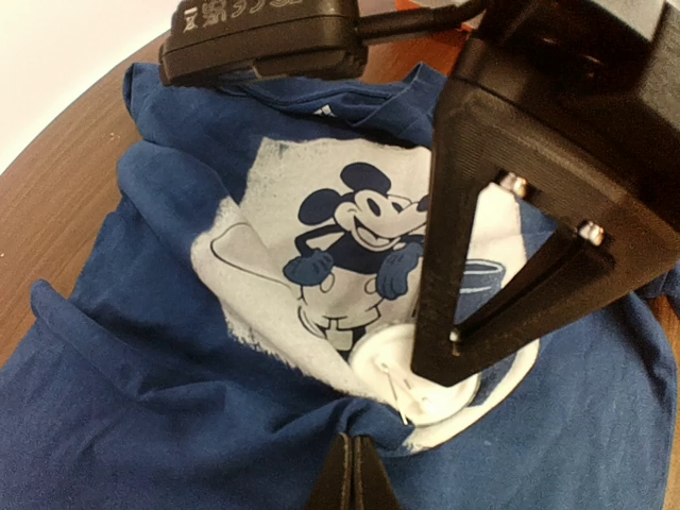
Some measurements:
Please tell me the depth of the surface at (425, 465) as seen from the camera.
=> 13.3cm
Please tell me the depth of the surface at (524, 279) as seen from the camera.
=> 9.6cm
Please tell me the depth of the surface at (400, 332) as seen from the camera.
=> 10.8cm
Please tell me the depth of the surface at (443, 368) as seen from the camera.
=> 9.9cm
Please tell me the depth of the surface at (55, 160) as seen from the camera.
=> 24.8cm
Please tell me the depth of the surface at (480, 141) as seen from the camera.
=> 5.8cm
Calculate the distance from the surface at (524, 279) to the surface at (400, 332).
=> 4.1cm
